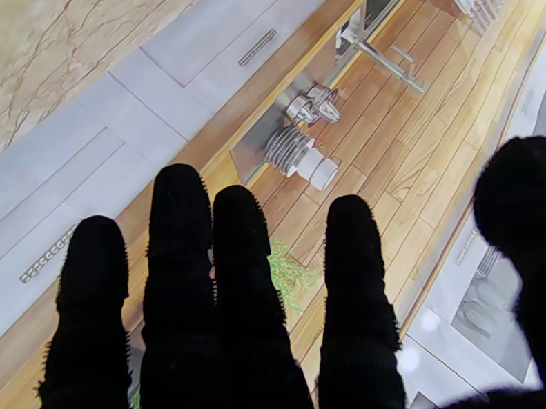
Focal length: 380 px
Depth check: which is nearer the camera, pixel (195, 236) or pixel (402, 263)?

pixel (195, 236)

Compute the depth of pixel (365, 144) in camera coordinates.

approximately 507 mm

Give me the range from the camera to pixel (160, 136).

approximately 425 mm

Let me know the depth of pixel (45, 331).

approximately 343 mm

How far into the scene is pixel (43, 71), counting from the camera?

approximately 292 mm

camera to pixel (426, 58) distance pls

approximately 581 mm

